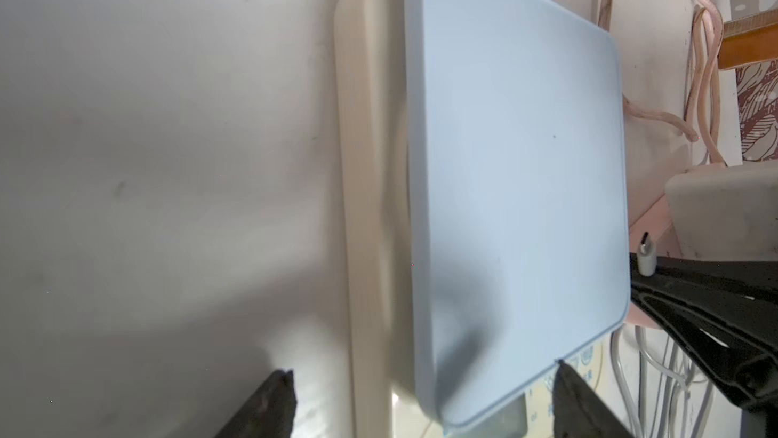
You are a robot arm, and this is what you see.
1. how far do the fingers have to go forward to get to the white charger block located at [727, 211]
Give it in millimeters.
About 123 mm, forward only.
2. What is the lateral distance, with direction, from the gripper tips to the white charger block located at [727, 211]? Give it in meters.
About 0.19 m to the right, I think.
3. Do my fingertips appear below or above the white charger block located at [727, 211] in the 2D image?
In the 2D image, the fingertips are below the white charger block located at [727, 211].
